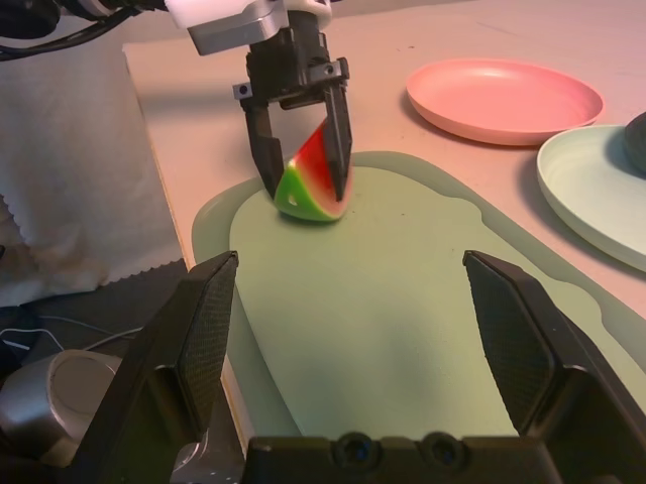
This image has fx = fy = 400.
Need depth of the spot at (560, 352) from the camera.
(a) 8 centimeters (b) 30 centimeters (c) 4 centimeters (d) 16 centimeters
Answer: a
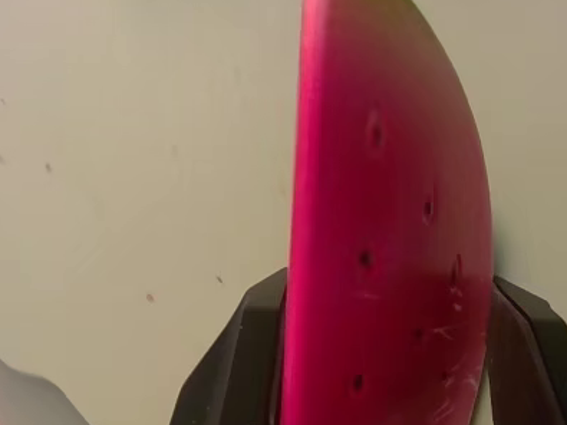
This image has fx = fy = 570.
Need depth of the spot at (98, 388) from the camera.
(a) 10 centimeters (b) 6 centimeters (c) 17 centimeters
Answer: c
